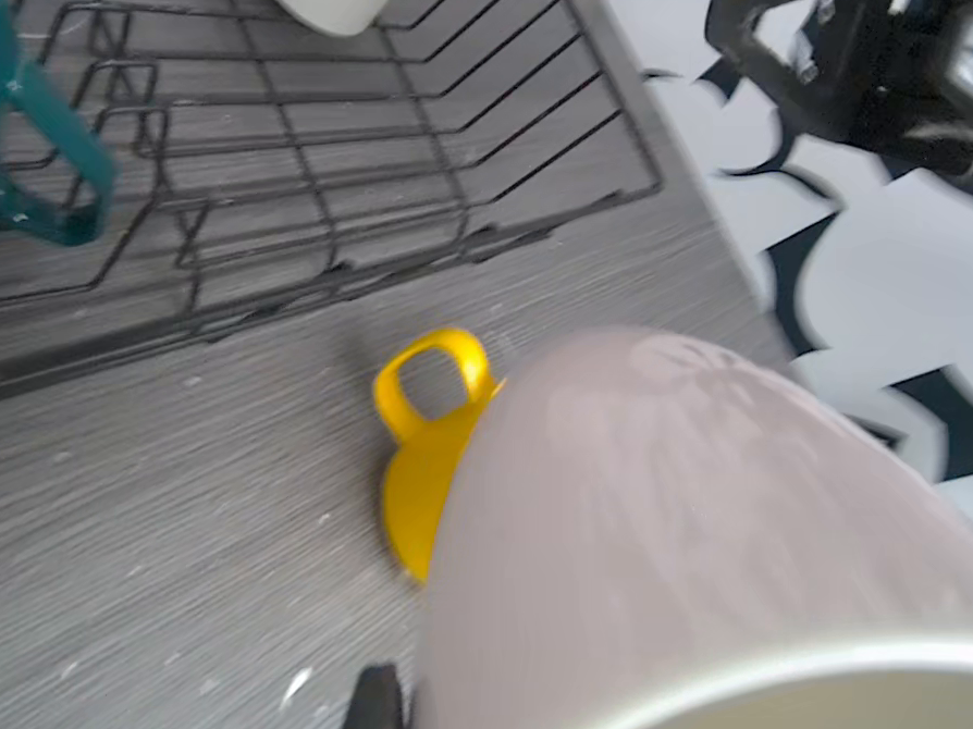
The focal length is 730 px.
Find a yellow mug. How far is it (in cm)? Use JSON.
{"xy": [432, 441], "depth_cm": 33.1}
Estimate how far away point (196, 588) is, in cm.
28.9
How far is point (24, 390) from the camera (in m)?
0.278
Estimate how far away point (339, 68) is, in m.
0.462
